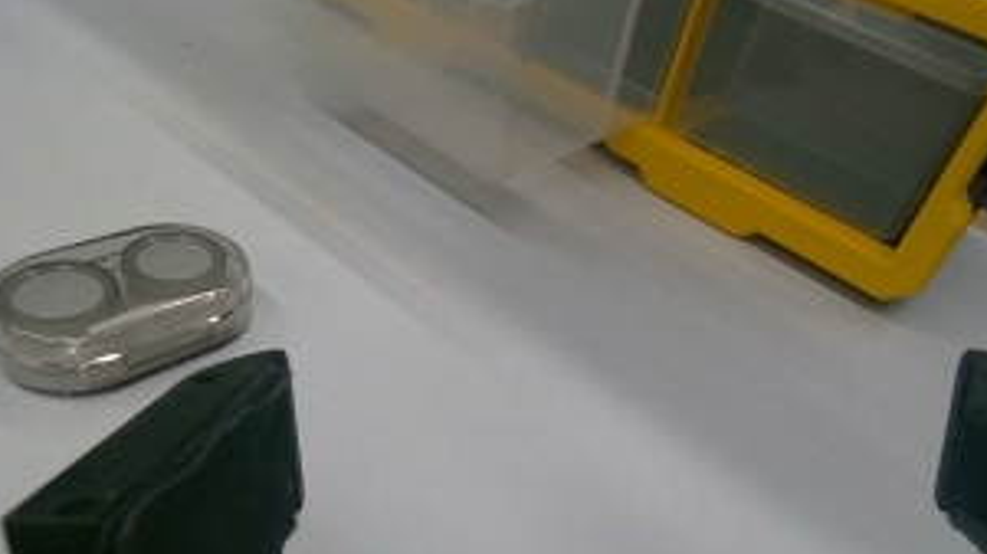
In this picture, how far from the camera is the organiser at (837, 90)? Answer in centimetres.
27.7

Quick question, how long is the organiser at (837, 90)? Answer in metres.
0.110

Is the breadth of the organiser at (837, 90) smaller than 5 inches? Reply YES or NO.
YES

